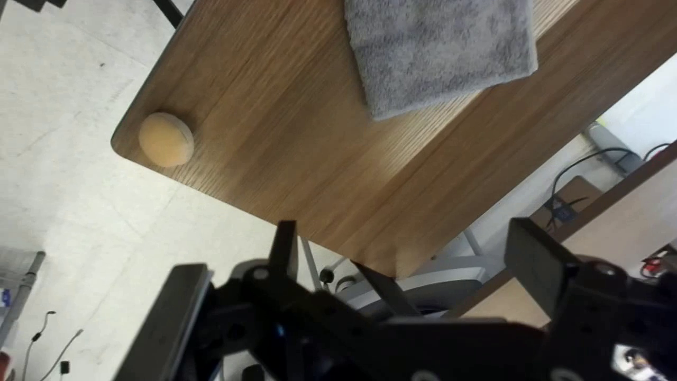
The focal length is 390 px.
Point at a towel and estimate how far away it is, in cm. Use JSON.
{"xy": [444, 47], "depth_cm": 37.0}
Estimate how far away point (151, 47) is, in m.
1.002
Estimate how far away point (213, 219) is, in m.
1.352
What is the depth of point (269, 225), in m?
1.436
